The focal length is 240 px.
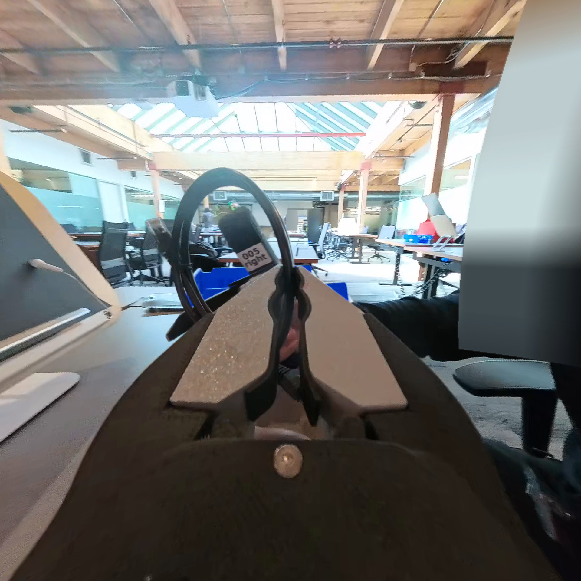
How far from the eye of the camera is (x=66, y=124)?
16.344 feet

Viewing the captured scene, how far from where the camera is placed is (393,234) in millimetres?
4805

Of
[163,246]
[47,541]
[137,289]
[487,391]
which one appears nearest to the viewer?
[47,541]

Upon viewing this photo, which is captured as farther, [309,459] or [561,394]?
[561,394]

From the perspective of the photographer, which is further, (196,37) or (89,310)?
(196,37)

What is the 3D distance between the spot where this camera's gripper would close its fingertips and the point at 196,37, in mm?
4808

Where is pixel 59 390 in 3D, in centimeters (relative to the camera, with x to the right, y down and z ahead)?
(-28.2, 12.2, 29.8)

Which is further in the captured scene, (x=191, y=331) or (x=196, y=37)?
(x=196, y=37)

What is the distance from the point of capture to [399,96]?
3700mm

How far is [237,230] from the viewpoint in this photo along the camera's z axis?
305 mm

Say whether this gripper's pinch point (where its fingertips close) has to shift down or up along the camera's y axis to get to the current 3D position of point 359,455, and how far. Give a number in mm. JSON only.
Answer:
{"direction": "down", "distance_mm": 49}

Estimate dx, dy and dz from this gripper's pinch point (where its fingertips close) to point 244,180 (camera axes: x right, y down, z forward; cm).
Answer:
(-2.4, -4.3, -2.4)

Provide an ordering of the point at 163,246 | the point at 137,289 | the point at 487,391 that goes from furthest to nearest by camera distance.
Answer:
1. the point at 137,289
2. the point at 487,391
3. the point at 163,246

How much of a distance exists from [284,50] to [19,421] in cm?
446.6

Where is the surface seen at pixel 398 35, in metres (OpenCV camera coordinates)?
(1.449, -3.409, 3.256)

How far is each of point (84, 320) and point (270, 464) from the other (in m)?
0.321

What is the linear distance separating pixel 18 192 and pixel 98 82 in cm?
526.1

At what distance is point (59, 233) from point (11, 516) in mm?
313

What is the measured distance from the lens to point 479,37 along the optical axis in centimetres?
272.8

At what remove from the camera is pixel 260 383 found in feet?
0.228

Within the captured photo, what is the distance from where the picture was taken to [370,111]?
4.827 metres

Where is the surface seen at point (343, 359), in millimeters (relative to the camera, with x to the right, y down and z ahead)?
(17, 22, 76)

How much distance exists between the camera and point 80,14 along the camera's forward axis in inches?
117.20

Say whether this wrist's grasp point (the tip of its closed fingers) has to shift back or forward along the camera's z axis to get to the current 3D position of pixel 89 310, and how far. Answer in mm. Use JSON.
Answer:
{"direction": "forward", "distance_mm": 151}

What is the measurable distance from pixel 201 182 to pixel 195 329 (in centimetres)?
8.7

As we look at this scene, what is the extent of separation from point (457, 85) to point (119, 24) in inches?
184.00

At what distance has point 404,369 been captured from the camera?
7.3 cm
